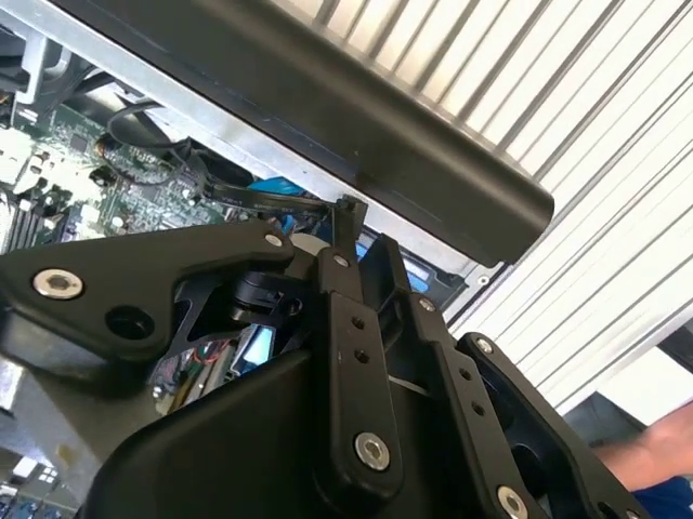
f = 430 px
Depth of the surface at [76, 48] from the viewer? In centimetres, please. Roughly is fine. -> 15
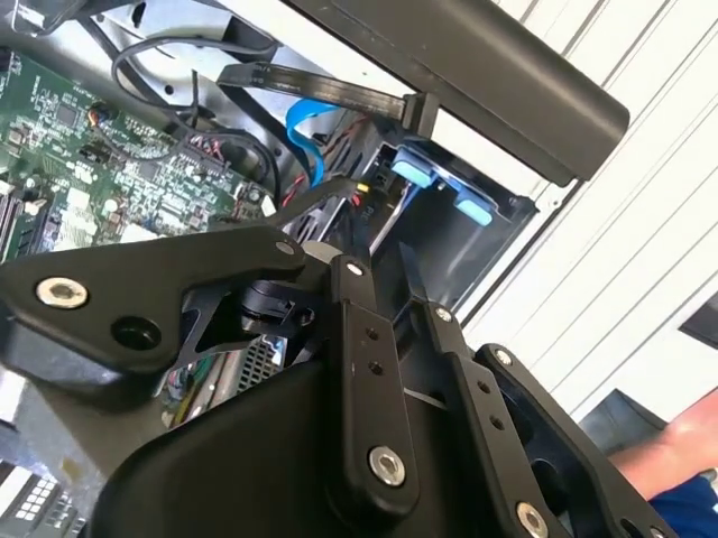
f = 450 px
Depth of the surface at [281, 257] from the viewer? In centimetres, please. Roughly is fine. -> 11
